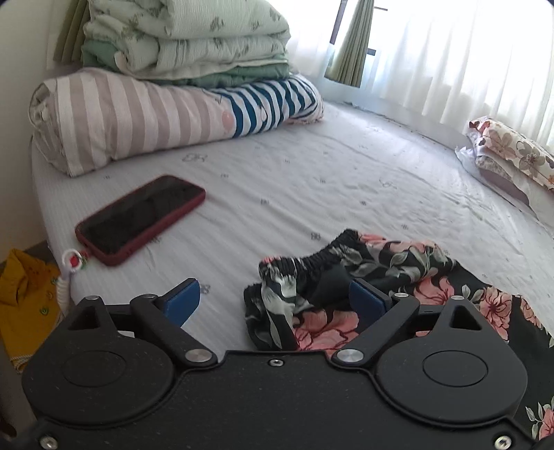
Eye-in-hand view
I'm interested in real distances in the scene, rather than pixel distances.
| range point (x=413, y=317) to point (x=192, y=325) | 16.5 cm |
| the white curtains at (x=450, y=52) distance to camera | 107.0 cm |
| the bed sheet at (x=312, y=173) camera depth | 47.5 cm |
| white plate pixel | Can't see any white plate |
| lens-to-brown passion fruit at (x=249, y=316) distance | Not visible |
